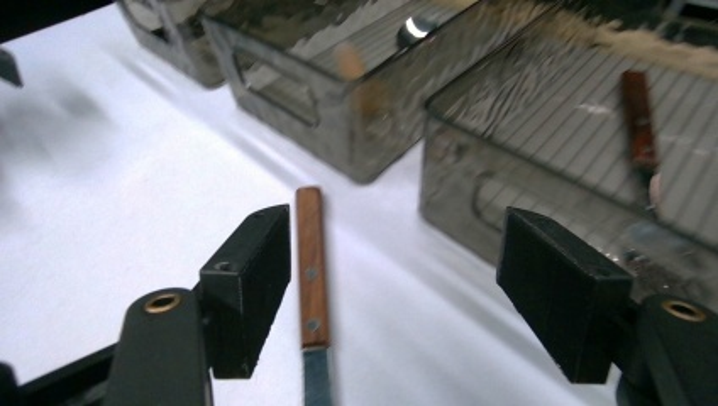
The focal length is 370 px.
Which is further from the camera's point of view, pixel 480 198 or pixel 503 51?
pixel 503 51

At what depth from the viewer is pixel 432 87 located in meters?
0.230

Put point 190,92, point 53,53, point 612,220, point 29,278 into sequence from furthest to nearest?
point 53,53 → point 190,92 → point 29,278 → point 612,220

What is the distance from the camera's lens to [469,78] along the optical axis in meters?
0.179

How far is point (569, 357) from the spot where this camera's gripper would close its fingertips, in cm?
5.7

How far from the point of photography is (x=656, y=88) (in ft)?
0.887

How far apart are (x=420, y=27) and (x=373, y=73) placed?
0.168m

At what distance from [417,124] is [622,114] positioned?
14.6 centimetres

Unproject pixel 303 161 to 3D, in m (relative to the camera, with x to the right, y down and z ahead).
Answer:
(-0.038, -0.029, 0.254)

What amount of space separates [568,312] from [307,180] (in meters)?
0.188

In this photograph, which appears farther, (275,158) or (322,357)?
(275,158)

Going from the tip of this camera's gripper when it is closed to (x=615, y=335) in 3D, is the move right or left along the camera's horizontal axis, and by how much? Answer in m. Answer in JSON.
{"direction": "right", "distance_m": 0.039}

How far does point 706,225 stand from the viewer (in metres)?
0.197

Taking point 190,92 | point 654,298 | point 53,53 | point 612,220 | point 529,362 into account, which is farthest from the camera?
point 53,53

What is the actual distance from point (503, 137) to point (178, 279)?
0.727ft

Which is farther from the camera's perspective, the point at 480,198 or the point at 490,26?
the point at 490,26

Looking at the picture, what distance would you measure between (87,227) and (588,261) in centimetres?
27.4

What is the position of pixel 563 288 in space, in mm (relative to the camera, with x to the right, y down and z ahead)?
(42, 18, 76)

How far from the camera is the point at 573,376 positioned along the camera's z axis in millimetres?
73

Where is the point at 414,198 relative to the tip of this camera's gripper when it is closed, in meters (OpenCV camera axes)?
(0.025, -0.009, 0.112)

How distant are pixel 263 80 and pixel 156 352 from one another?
221 mm

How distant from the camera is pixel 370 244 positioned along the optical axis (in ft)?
0.677

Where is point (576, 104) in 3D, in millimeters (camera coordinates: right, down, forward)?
(158, -72, 265)

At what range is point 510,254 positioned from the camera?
9.6 centimetres

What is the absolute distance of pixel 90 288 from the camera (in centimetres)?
20.6

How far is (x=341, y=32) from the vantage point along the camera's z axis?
13.89 inches

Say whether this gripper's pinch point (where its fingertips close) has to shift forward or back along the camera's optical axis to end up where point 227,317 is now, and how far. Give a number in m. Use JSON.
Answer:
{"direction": "back", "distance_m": 0.045}
